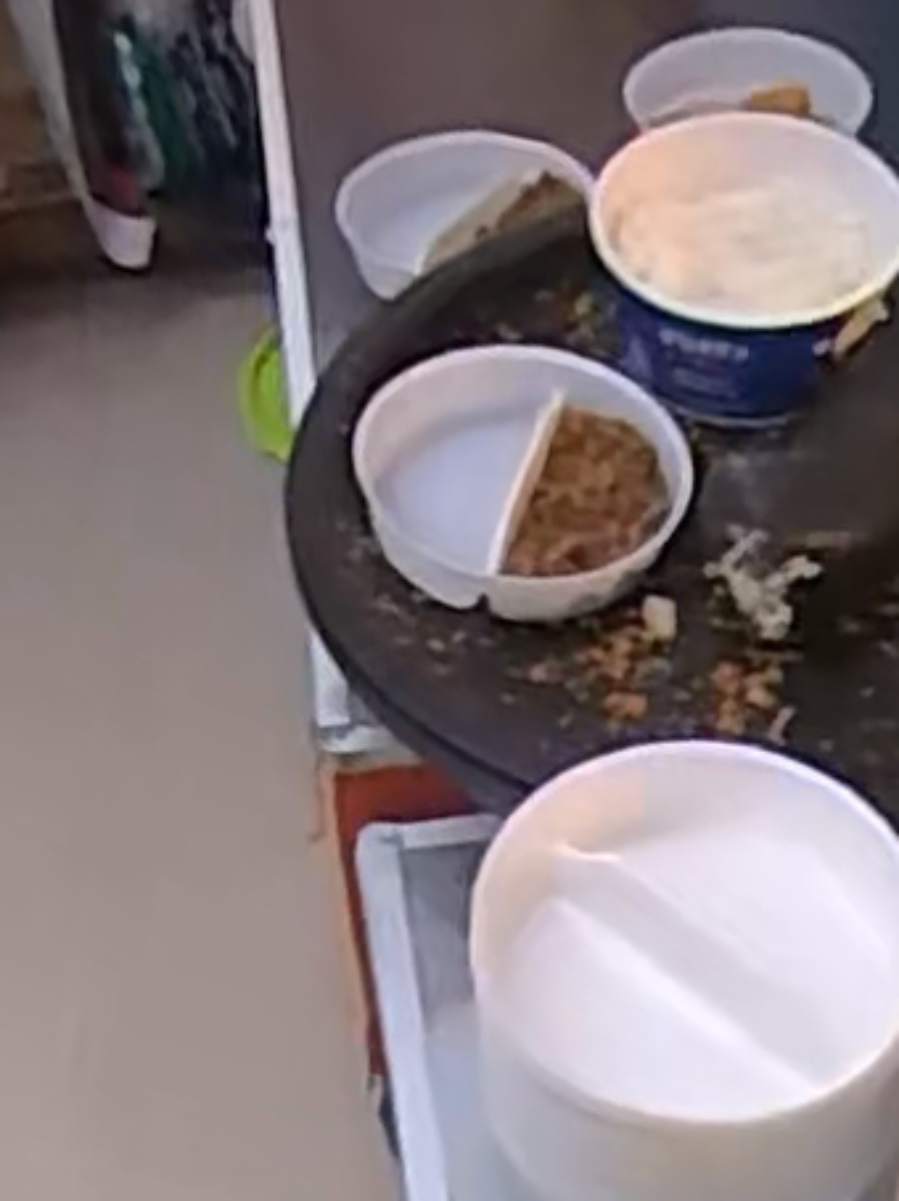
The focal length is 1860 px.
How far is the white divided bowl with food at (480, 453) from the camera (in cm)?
72.1
